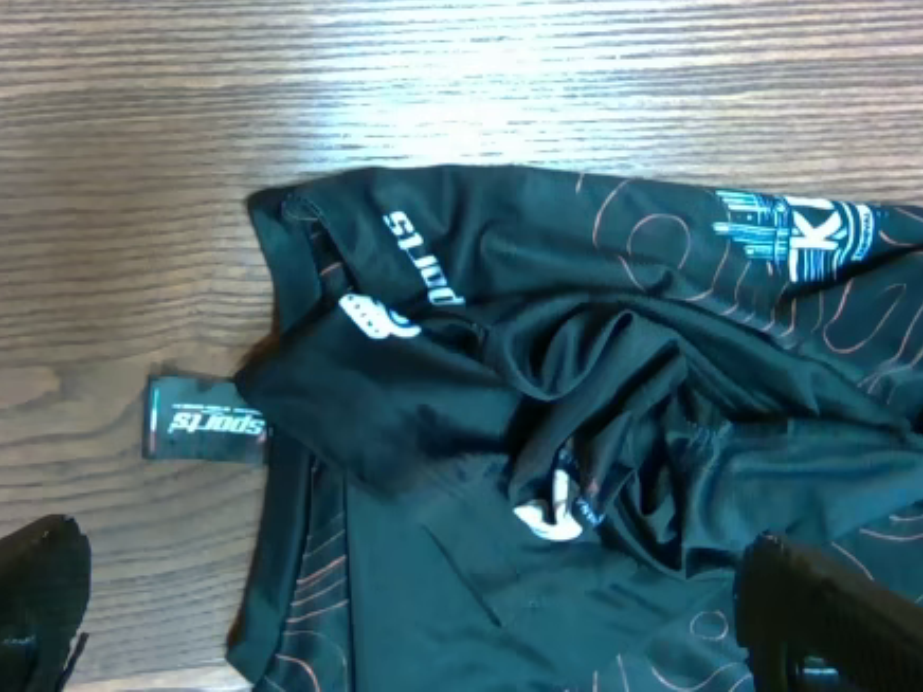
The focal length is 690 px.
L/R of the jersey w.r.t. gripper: right
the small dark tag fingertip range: 7 inches
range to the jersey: 10 inches
